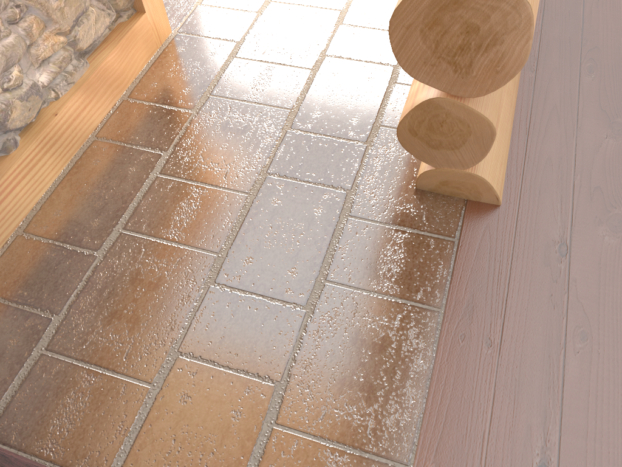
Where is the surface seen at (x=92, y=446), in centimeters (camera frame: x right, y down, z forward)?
(-65, 63, 160)

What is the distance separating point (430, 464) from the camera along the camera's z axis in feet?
4.98

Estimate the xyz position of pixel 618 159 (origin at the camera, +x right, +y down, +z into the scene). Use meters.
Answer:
(1.23, -0.30, 2.16)

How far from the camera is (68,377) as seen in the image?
1.73 metres

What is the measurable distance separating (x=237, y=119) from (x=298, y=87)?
0.34 metres

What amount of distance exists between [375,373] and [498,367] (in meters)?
0.38

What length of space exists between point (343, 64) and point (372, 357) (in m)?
1.51

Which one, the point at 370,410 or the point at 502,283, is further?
the point at 502,283

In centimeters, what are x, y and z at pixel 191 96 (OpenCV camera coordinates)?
(-56, -64, 253)

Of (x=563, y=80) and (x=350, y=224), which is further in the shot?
(x=563, y=80)

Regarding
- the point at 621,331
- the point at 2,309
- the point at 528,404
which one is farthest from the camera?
the point at 2,309

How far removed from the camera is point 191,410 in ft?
5.40

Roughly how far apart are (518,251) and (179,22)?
212 cm

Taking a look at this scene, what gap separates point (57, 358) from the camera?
5.80ft

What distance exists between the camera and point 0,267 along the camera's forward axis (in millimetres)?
1998

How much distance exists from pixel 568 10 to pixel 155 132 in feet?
7.13

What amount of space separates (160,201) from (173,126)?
435 mm

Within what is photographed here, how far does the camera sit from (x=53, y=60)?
219 cm

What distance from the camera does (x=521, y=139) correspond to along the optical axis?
7.38 ft

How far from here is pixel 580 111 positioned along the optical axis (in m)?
2.33

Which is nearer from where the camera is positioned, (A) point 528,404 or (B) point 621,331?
(A) point 528,404

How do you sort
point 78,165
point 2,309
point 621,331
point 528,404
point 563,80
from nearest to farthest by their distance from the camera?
point 528,404 → point 621,331 → point 2,309 → point 78,165 → point 563,80

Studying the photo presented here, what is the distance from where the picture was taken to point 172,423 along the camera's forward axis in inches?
63.9
